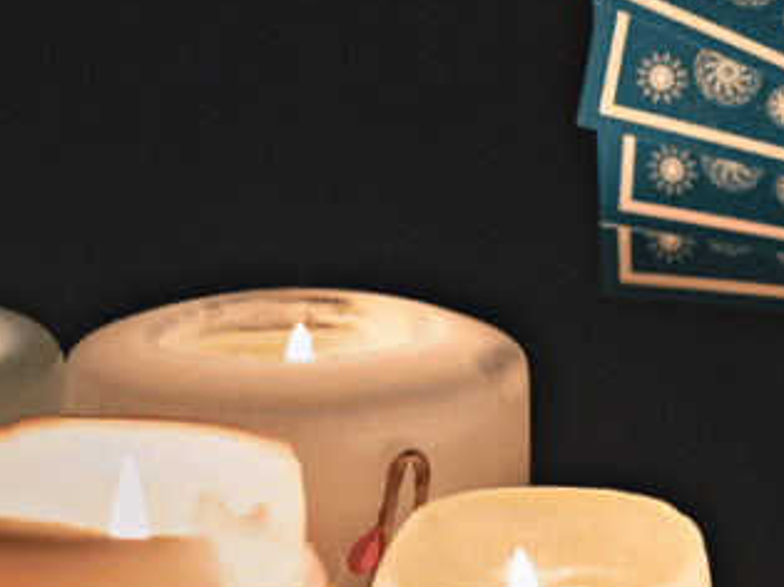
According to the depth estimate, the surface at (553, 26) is 55.1 cm from the camera.
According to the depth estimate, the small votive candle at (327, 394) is 43.7 cm from the camera.
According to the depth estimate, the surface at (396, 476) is 43.5 cm from the camera.
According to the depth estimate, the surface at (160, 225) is 57.9 cm from the camera.
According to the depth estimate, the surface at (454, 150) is 56.2 cm from the camera.
